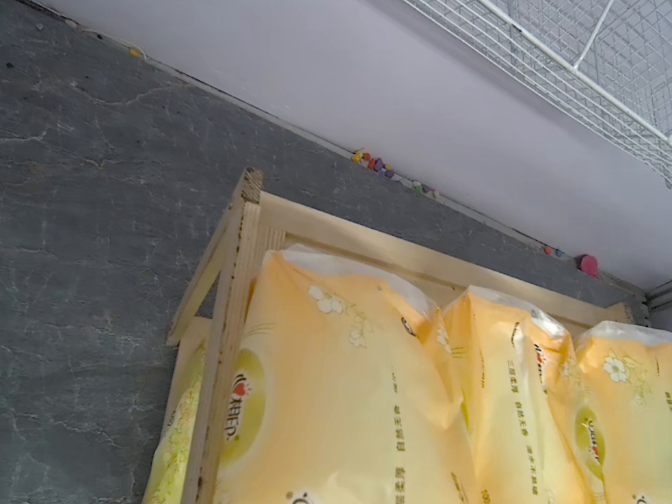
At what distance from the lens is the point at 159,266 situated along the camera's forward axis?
0.436 meters

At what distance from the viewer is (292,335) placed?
0.576 ft

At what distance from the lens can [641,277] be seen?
80.0cm

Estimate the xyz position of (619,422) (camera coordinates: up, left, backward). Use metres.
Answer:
(-0.091, -0.162, -0.237)

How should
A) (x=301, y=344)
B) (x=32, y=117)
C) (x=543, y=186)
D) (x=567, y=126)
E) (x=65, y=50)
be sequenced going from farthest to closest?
(x=543, y=186), (x=567, y=126), (x=65, y=50), (x=32, y=117), (x=301, y=344)

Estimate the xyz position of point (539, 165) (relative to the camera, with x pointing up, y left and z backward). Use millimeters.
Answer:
(110, -281, -605)

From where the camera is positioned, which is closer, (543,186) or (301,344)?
(301,344)

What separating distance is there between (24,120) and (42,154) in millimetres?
34

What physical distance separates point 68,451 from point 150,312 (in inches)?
4.38

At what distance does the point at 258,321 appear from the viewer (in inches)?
7.13

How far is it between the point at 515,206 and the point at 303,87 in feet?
1.151

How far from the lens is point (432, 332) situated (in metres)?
0.216

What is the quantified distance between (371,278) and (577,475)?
15.0cm

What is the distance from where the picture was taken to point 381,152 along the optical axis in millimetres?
614

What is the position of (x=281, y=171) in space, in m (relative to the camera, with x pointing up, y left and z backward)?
(0.082, 0.056, -0.536)

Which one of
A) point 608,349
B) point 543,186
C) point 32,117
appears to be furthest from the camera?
point 543,186

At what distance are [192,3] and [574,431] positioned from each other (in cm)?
48.5

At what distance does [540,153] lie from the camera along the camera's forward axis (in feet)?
1.939

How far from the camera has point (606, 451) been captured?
0.232 meters

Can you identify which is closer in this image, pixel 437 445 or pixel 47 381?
pixel 437 445

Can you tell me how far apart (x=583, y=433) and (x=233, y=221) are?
0.704ft

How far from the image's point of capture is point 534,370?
244 millimetres

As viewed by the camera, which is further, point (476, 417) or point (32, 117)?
point (32, 117)
